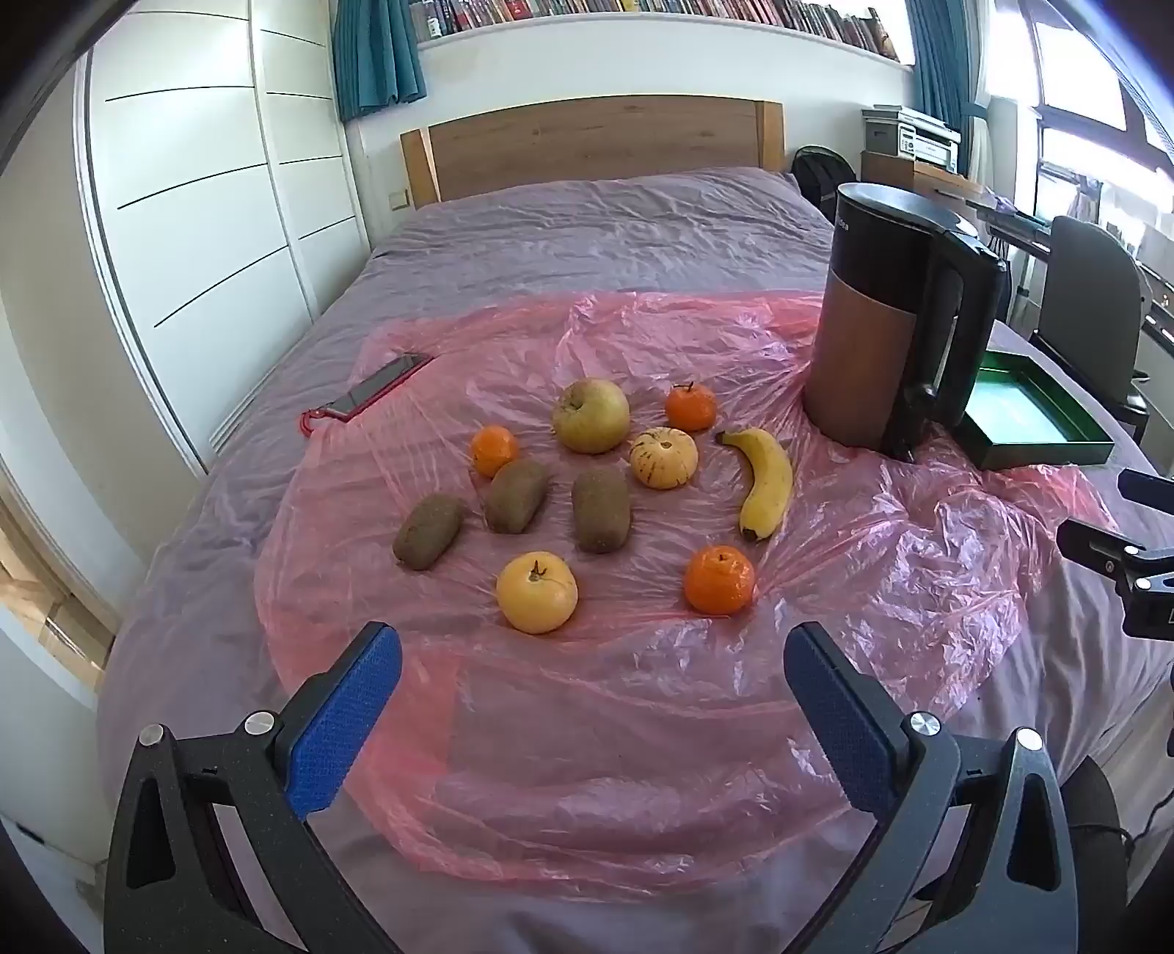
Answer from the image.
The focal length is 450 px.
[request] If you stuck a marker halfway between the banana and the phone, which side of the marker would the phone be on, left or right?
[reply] left
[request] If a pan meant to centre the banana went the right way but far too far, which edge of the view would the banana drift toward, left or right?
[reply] left
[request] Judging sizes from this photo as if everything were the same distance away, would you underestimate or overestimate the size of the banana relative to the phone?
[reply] overestimate
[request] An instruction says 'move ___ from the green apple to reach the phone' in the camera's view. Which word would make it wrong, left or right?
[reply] right
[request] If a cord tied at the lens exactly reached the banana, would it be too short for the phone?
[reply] yes
